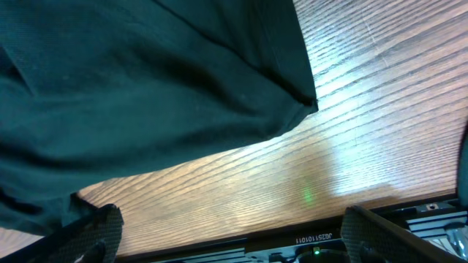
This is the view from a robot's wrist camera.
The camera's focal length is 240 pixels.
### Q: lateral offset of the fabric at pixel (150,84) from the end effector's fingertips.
Left by 5.7 cm.

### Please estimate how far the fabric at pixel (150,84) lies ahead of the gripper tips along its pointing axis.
~8.9 cm.

